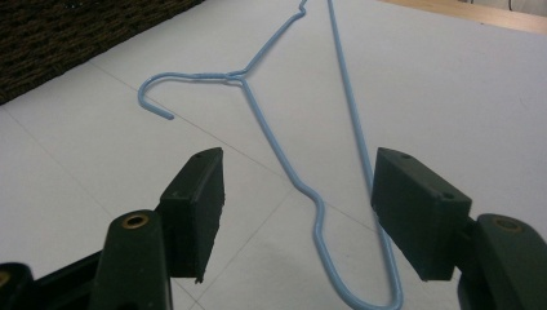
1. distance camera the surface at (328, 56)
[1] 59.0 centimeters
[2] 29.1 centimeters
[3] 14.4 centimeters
[2]
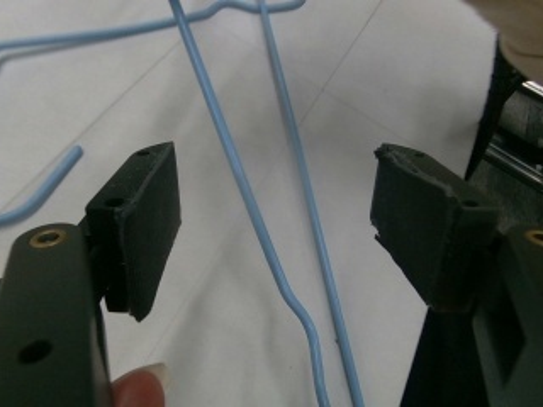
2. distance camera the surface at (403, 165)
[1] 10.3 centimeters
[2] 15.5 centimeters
[1]
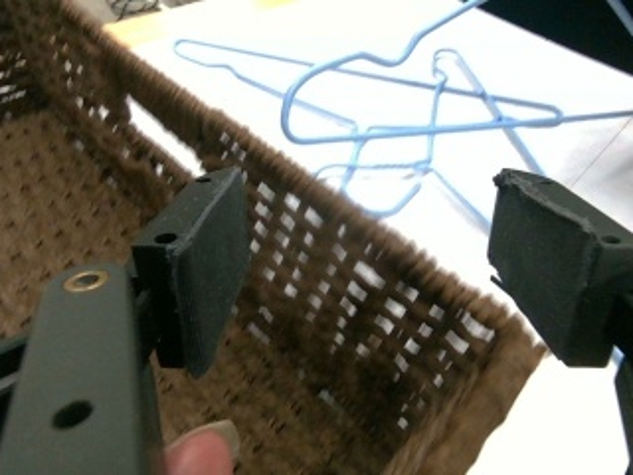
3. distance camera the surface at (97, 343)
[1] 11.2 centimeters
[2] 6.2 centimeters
[2]
